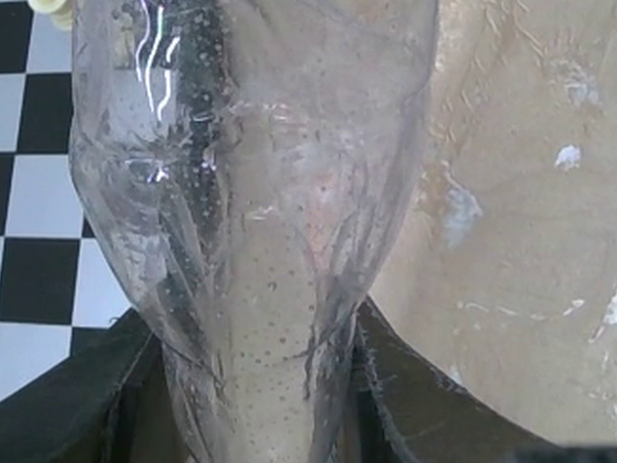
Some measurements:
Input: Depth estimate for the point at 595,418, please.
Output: In this image, the depth of the point at 595,418 is roughly 271 mm.
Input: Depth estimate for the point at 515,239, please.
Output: In this image, the depth of the point at 515,239 is roughly 285 mm.
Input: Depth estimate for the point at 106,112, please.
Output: In this image, the depth of the point at 106,112 is roughly 82 mm.
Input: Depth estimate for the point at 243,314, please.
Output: In this image, the depth of the point at 243,314 is roughly 86 mm.
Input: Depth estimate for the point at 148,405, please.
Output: In this image, the depth of the point at 148,405 is roughly 90 mm.
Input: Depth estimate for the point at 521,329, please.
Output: In this image, the depth of the point at 521,329 is roughly 281 mm.
